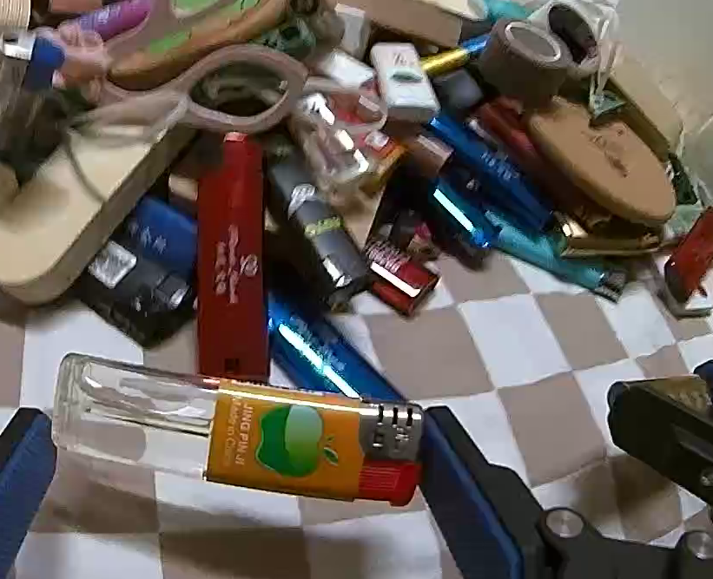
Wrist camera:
What distance separates the surface at (373, 517) from the surface at (241, 179) (cm)? 11 centimeters
Any idea how far the surface at (456, 225) is from the surface at (456, 457) (cm)? 14 centimeters
Between the surface at (456, 457) and the surface at (554, 62), what's closest to the camera? the surface at (456, 457)
